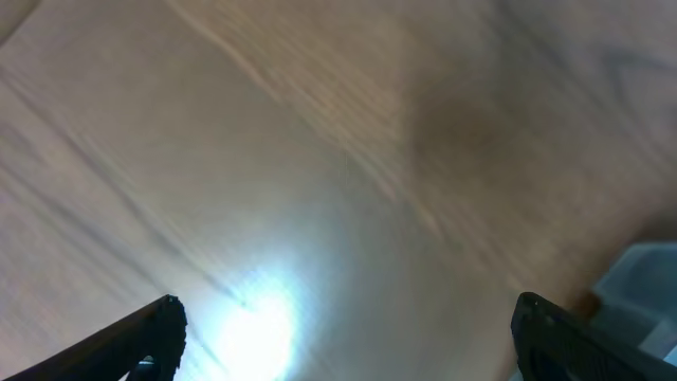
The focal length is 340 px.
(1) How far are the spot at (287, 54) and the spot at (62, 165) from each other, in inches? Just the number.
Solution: 11
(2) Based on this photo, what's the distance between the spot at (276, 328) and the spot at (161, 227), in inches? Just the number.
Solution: 6
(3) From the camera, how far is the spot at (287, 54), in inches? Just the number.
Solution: 14
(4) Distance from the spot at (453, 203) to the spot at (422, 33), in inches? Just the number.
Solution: 7
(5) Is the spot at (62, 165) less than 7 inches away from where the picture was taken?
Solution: Nope.
